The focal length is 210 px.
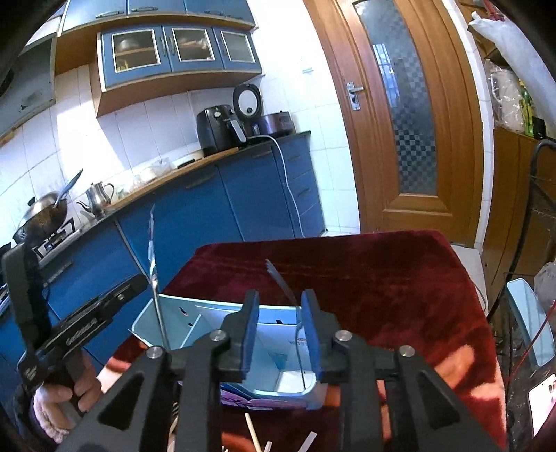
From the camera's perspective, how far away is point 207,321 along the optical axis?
21.0 centimetres

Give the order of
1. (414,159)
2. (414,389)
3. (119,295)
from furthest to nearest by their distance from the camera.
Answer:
(414,159)
(119,295)
(414,389)

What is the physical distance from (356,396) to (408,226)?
56.39 inches

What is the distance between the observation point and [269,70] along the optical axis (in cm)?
115.8

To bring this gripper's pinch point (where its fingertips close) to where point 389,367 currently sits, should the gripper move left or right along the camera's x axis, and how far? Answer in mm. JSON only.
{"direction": "right", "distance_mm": 40}

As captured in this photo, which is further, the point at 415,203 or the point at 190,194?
the point at 415,203

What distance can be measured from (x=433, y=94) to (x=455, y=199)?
2.047ft

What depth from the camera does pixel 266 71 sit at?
1.172 meters

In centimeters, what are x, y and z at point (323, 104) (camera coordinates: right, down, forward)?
(28.5, -87.1, 114.0)

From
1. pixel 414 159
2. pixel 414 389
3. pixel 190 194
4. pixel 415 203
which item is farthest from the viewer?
pixel 415 203

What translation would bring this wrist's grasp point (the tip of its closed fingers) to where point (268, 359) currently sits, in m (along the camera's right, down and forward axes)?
(-0.012, 0.089, 0.073)

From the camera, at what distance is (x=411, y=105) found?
825 mm

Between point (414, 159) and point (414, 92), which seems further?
point (414, 159)

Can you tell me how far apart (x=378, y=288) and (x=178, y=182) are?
0.726 metres

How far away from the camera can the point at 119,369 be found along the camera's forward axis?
237mm

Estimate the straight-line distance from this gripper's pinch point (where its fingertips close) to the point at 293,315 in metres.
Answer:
0.041

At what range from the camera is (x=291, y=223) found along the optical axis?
1.304 meters

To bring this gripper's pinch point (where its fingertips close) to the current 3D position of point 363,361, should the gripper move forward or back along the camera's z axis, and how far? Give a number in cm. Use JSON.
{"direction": "back", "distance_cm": 6.8}

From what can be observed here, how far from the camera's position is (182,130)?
113.5 centimetres

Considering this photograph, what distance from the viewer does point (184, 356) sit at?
6.9 centimetres

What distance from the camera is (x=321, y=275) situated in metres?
0.343

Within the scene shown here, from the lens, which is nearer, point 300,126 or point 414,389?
point 414,389

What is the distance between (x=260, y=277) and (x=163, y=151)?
1.134 m

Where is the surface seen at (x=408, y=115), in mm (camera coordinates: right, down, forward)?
(725, -698, 871)

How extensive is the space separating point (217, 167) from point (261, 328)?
0.797 m

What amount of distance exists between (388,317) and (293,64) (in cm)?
151.4

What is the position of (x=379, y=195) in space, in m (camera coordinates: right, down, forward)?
(0.647, -0.295, 1.244)
